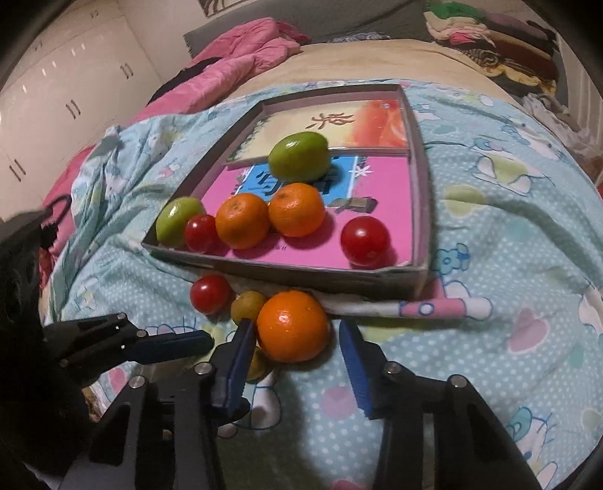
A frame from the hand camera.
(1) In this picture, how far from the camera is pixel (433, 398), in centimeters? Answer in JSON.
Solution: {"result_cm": 6.0}
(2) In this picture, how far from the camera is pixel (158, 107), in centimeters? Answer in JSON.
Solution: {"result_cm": 45.4}
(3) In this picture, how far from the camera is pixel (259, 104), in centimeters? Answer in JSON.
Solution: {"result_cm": 30.8}
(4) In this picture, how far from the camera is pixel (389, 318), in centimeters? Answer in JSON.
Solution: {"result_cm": 11.9}
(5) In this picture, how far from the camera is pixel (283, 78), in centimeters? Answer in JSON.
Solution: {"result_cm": 48.1}
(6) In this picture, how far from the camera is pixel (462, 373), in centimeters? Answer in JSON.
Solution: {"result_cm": 8.9}
